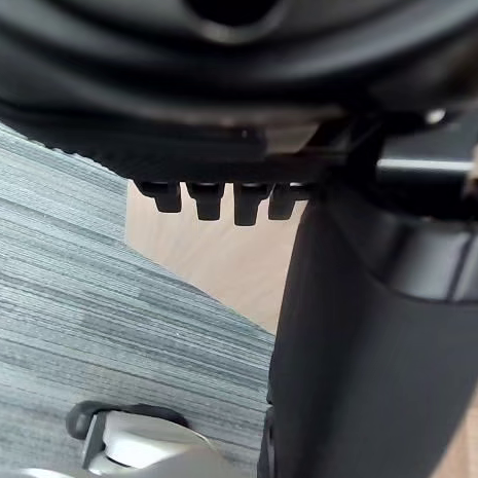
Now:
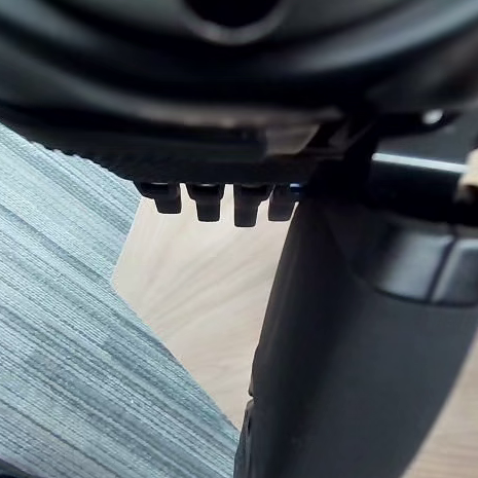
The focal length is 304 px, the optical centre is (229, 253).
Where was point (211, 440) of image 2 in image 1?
[250, 347]
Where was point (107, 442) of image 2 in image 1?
[168, 368]
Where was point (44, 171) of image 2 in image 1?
[28, 155]
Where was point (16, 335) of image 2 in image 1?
[65, 307]
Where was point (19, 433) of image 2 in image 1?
[97, 378]
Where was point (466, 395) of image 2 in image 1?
hidden
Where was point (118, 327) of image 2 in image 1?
[145, 279]
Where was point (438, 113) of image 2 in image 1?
on the gripper
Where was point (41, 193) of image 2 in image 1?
[35, 178]
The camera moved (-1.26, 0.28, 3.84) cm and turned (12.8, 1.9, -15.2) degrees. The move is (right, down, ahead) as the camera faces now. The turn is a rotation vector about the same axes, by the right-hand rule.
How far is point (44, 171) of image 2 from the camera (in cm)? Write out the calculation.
Same point in image 1: (28, 155)
Lens distortion: small
With the camera's turn undone = (28, 155) rotated by (-12.8, -1.9, 15.2) degrees = (49, 176)
Parallax in x = 49 - 44 = 5 px, too small to triangulate
Estimated depth ≈ 58.1 cm
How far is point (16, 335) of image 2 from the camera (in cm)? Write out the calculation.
Same point in image 1: (65, 307)
Lens distortion: small
With the camera's turn undone = (65, 307) rotated by (-12.8, -1.9, 15.2) degrees = (25, 331)
Parallax in x = 25 - 16 = 9 px, too small to triangulate
Estimated depth ≈ 45.5 cm
